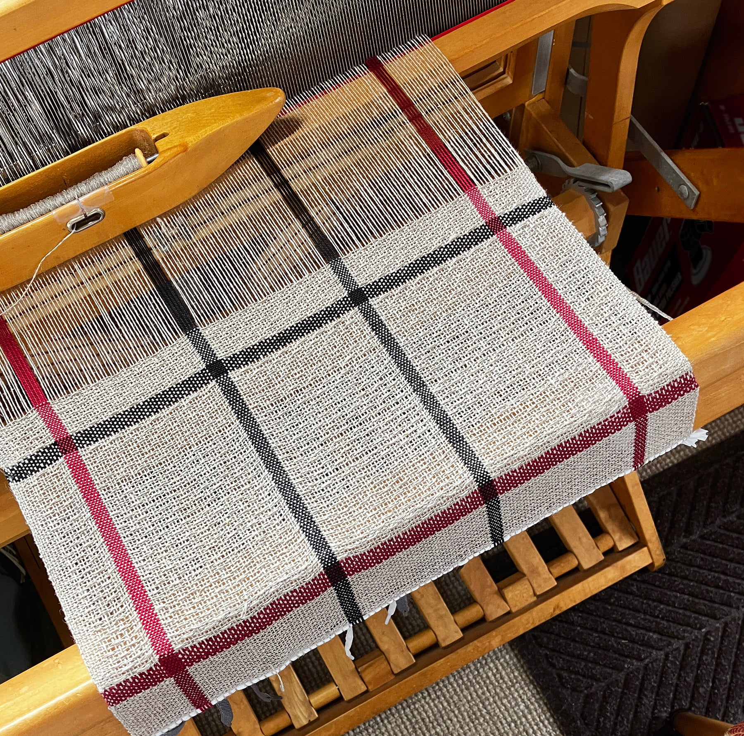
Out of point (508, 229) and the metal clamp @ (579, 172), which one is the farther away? metal clamp @ (579, 172)
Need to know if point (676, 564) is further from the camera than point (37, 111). yep
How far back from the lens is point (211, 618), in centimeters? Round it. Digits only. 58
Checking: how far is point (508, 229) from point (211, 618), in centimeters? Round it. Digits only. 29
